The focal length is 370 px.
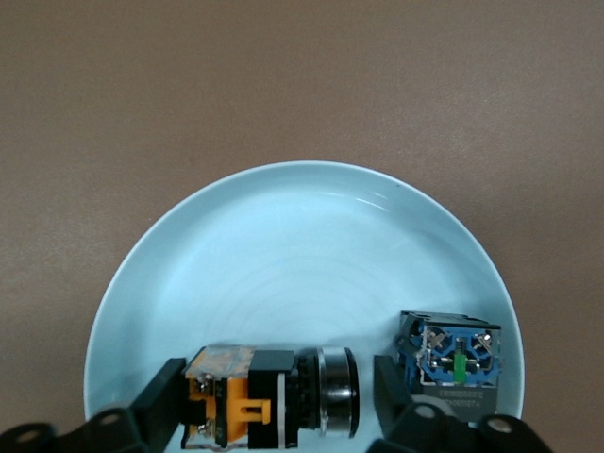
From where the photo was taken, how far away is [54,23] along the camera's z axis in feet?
0.56

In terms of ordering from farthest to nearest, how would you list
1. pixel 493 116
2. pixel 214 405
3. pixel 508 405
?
pixel 493 116 > pixel 508 405 > pixel 214 405

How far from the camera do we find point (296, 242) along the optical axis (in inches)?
6.68

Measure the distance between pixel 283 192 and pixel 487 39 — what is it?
5.08 inches

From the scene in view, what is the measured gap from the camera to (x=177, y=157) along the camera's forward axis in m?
0.17

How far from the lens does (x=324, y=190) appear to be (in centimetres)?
16.7

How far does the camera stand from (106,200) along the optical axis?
6.66 inches

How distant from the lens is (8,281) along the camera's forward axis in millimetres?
166

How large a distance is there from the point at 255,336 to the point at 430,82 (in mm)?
149

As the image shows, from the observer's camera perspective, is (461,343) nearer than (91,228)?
Yes

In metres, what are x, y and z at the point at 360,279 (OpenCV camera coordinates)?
(0.026, 0.023, 0.171)

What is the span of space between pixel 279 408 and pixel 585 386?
0.515 ft

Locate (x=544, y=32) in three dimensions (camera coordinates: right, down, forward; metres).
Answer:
(0.121, -0.100, 0.183)

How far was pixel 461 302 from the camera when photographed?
0.561ft

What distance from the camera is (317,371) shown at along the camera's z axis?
5.63 inches

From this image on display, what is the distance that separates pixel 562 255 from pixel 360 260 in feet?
0.34

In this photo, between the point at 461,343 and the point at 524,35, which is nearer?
the point at 461,343
